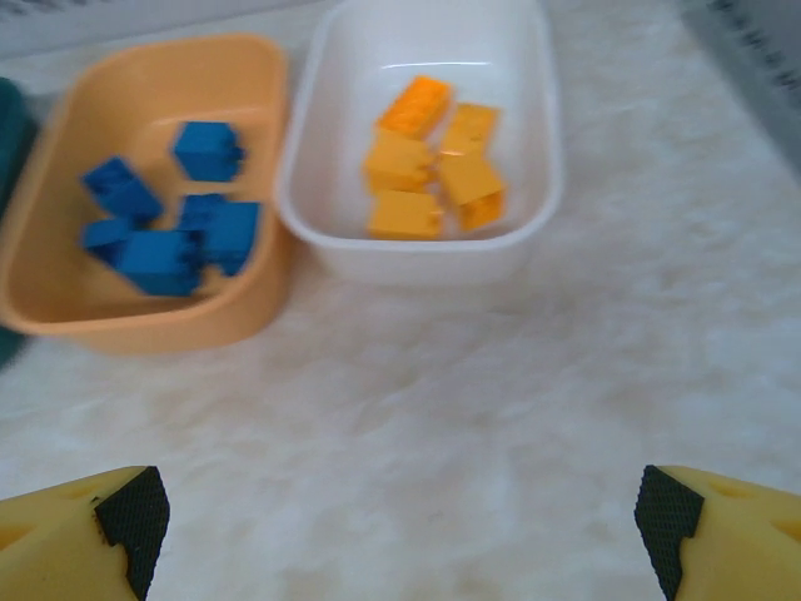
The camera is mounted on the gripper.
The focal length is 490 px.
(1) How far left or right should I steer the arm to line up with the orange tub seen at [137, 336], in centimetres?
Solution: 14.7cm to the left
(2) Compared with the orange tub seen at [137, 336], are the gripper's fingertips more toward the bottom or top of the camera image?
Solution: bottom
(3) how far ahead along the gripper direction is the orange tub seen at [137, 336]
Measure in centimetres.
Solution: 17.0cm
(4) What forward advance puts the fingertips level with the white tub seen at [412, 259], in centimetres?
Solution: 18.8cm
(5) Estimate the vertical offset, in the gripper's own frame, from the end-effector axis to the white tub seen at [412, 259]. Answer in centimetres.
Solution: 2.3cm down
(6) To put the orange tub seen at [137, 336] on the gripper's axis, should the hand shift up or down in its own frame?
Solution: down
